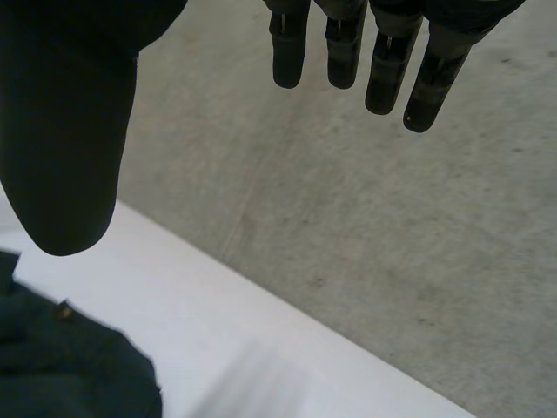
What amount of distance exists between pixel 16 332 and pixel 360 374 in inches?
19.97

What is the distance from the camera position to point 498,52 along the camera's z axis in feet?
1.816

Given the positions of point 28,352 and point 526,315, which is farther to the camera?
point 526,315

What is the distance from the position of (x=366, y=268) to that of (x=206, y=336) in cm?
31.6

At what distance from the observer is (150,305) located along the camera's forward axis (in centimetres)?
54.5

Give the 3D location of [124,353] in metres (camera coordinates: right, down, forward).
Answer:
(-0.168, 0.164, 0.379)

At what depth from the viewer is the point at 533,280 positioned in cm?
56.7

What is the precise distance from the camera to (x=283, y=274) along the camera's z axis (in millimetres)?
705

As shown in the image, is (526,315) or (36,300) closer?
(36,300)

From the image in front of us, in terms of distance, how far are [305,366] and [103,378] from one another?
324 mm

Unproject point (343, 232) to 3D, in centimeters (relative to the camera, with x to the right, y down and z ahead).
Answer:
(13.0, 5.0, 66.0)

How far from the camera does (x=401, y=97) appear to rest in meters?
0.604

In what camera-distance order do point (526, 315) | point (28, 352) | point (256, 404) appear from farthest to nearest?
point (526, 315) > point (256, 404) > point (28, 352)

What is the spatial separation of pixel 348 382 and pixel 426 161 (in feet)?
1.308

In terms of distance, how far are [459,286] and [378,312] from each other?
151 mm

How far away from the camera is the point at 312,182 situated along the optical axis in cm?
67.0

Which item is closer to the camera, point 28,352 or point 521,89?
point 28,352

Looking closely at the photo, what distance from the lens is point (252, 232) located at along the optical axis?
28.28 inches

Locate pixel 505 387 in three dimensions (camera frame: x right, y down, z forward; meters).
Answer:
(0.404, 0.319, 0.596)

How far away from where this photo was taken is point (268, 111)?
0.684 m

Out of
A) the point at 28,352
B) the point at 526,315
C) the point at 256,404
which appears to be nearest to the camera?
the point at 28,352

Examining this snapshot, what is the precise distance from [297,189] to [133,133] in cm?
40.9

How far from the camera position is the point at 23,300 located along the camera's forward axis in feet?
1.258
